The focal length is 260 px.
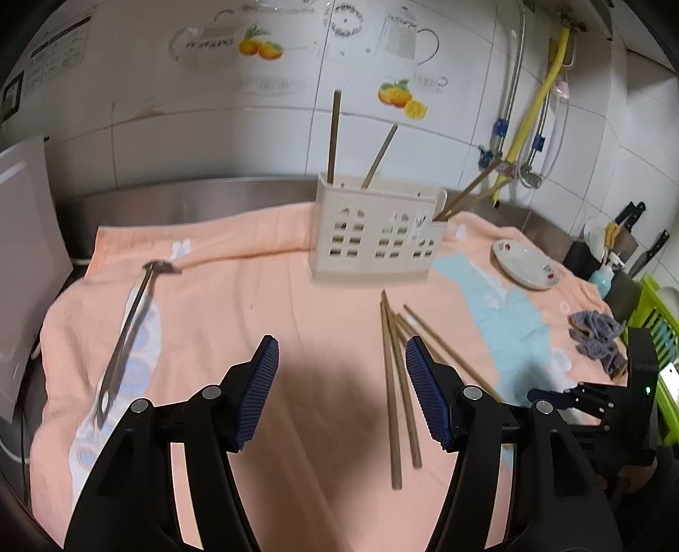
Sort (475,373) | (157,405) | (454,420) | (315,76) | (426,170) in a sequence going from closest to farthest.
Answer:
1. (454,420)
2. (157,405)
3. (475,373)
4. (315,76)
5. (426,170)

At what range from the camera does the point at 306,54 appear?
278 mm

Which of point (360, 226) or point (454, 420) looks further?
point (360, 226)

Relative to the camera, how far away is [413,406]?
23.2 centimetres

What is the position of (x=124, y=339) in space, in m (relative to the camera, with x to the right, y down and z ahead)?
(-0.241, 0.072, 0.208)

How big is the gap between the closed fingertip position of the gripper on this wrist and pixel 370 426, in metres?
0.13

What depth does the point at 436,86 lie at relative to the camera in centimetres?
35.6

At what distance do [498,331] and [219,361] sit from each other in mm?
378

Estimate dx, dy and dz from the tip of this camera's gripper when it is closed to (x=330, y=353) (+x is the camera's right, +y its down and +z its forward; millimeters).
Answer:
(-12, 50, 141)

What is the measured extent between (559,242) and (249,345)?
75.7 centimetres

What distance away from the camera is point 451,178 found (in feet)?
1.61

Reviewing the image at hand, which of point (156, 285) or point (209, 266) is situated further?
point (209, 266)

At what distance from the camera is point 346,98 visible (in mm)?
341

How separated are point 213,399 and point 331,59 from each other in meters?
0.42

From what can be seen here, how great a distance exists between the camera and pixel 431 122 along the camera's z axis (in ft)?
1.32

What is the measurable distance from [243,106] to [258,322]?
303mm

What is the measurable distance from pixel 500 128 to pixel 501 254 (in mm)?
287

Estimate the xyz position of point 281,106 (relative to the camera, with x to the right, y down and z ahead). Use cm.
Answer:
(-8.8, -24.9, 32.2)

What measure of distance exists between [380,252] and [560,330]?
0.38 m

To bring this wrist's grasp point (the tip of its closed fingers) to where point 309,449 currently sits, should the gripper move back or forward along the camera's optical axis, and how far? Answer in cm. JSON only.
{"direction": "forward", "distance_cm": 5.2}

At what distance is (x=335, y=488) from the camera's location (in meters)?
0.16

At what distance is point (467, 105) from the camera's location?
391mm

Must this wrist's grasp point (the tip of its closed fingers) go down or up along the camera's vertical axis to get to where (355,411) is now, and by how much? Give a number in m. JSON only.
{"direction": "down", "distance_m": 0.093}

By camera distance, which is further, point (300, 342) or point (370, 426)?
point (300, 342)

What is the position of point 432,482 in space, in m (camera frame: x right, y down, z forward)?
(0.079, 0.182, 0.165)

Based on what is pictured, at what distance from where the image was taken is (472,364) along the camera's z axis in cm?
28.5

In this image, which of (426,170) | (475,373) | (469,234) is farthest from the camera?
(469,234)
